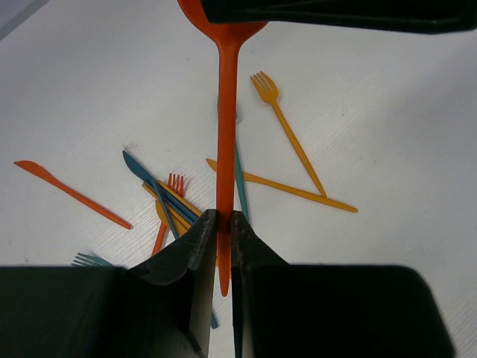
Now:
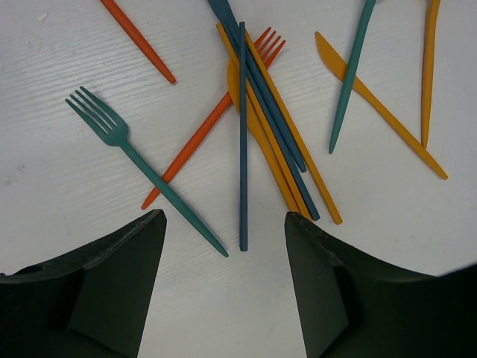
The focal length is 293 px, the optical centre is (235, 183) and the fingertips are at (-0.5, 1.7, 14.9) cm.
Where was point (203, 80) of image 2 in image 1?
[147, 219]
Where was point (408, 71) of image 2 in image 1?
[282, 151]
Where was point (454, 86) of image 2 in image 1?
[324, 145]
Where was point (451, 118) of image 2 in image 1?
[335, 166]
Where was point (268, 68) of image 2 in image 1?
[184, 194]
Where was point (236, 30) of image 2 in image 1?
[154, 183]
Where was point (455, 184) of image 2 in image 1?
[369, 212]
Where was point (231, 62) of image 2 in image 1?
[157, 202]
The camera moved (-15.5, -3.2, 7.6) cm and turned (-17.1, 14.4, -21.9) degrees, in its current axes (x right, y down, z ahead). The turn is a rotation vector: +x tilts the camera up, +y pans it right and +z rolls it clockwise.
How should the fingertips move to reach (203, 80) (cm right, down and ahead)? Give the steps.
In image 1: (147, 219)
Lens distortion: small
With the camera's turn undone = (147, 219) rotated by (17.1, -14.4, 21.9) degrees = (65, 75)
Shift in x = 65 - 203 = -138 px
Pixels from centre = 65 - 235 = -170 px
Depth = (focal length * move right - pixels from centre * move ahead) / shift = (293 * (-15.5) - (-170) * 7.6) / (-138) = (-4541.5 - (-1292)) / (-138) = -3249.5 / (-138) = 23.5 cm
Right of the camera = (x - centre x) * depth / focal length = (203 - 235) * 23.5 / 293 = -2.6 cm
Down from the camera = (y - centre y) * depth / focal length = (80 - 183) * 23.5 / 293 = -8.3 cm
Offset = (right, down, depth) - fingertips = (-2.6, -8.3, 23.5) - (-0.5, 1.7, 14.9) = (-2.1, -10.0, 8.6) cm
Between the fingers? no
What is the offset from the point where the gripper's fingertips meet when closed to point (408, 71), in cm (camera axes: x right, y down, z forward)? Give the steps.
In image 1: (282, 151)
Lens distortion: small
With the camera's turn undone = (282, 151) rotated by (17.1, -14.4, 21.9) degrees = (236, 67)
Shift in x = 236 - 408 = -172 px
Pixels from centre = 236 - 235 = 1 px
Depth = (focal length * move right - pixels from centre * move ahead) / shift = (293 * (-15.5) - 1 * 7.6) / (-172) = (-4541.5 - 7.6) / (-172) = -4549.1 / (-172) = 26.4 cm
Right of the camera ~ 15.8 cm
Down from the camera ~ -10.3 cm
Offset = (right, down, depth) - fingertips = (15.8, -10.3, 26.4) - (-0.5, 1.7, 14.9) = (16.3, -12.0, 11.5) cm
Between the fingers? no
